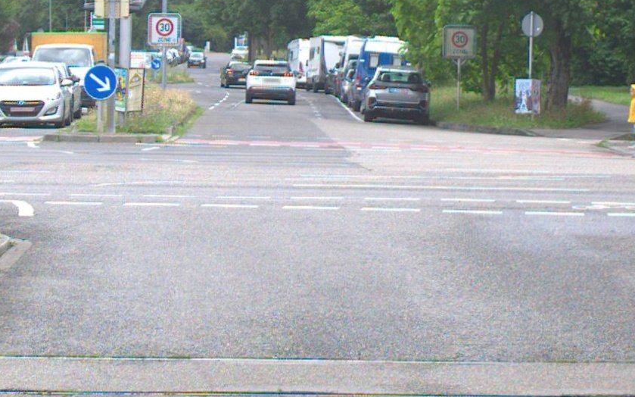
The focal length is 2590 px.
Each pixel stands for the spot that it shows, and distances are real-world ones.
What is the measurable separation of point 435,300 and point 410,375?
2.81 meters

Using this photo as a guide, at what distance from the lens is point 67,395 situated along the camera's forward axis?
11.9 m

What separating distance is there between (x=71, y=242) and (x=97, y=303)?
11.9 ft

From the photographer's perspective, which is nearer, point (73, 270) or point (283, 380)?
point (283, 380)

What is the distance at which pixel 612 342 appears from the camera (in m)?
14.1

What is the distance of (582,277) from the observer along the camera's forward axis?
1717cm

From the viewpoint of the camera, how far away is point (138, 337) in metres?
14.0

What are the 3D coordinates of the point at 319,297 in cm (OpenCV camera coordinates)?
(1, 60, 1582)

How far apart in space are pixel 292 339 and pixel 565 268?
401 cm

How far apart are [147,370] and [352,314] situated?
236 centimetres

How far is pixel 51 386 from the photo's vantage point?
12057mm

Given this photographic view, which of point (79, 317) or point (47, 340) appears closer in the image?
point (47, 340)

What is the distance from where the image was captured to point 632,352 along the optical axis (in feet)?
45.5

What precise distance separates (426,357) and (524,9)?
2191 inches

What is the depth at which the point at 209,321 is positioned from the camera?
14693mm

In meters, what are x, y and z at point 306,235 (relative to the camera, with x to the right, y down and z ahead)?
(-0.08, 0.28, 19.74)

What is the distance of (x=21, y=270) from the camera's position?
17.1 metres

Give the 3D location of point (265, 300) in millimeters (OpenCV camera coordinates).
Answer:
(-311, 603, 15571)

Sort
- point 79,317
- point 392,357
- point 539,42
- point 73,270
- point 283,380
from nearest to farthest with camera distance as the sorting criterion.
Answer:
1. point 283,380
2. point 392,357
3. point 79,317
4. point 73,270
5. point 539,42

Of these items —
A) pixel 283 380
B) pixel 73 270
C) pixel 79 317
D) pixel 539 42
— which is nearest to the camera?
pixel 283 380

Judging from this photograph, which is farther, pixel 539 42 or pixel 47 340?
pixel 539 42

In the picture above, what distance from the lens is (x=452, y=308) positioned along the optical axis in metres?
15.3

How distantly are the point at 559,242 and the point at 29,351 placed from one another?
6.64 m
